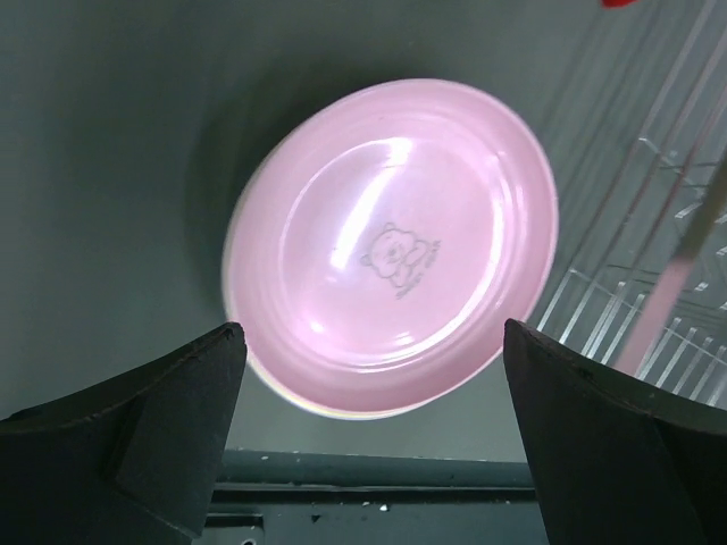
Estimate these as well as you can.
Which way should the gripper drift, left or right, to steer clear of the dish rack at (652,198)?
left
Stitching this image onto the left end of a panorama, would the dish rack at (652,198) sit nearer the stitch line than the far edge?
yes
